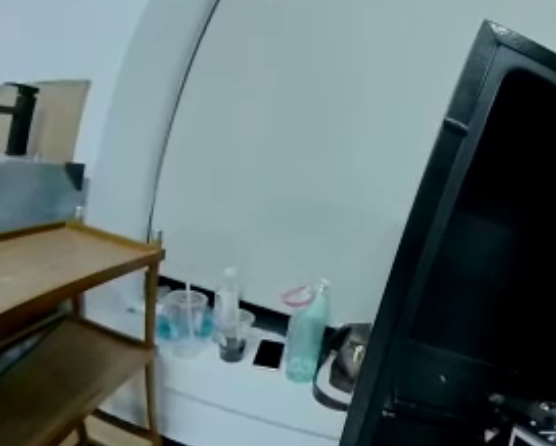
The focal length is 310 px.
Distance of the point at [397, 46] from the lens?
799mm
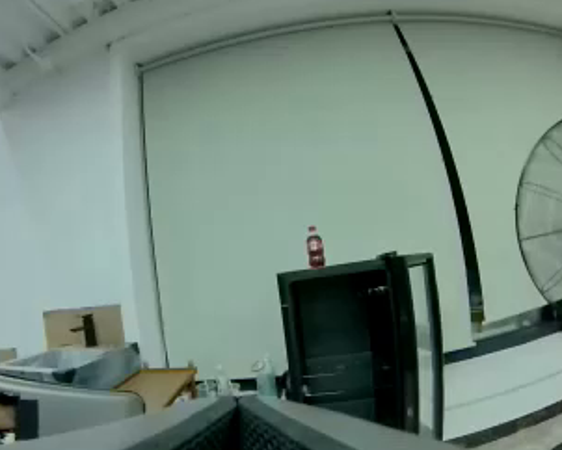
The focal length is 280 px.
Distance of the point at [51, 302] from the lens?
1312mm
